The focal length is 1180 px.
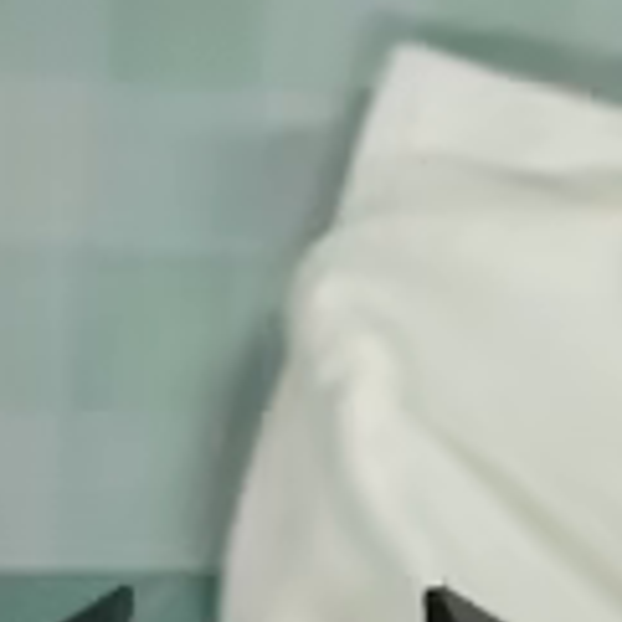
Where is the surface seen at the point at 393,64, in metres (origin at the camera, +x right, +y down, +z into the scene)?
(0.022, -0.066, 0.323)

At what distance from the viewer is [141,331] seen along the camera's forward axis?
0.310 metres

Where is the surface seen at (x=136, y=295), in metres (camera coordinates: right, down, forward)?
(-0.046, -0.004, 0.309)

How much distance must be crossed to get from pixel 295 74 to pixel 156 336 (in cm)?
7.8

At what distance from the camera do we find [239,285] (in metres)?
0.314

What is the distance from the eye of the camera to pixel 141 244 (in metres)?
0.310

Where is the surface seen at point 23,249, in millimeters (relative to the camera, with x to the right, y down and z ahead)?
(-75, -16, 305)

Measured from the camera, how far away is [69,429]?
0.307 meters

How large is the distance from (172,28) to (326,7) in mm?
41

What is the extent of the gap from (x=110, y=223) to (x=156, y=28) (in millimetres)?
52

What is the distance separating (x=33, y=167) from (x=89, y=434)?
0.071 metres

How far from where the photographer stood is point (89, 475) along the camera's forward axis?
0.308 m

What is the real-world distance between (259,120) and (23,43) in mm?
64

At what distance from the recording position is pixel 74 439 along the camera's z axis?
12.09 inches

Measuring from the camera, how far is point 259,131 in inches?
12.38

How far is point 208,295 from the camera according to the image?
312mm

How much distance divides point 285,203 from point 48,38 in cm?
7.4

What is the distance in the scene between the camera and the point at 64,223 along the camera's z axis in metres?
0.306
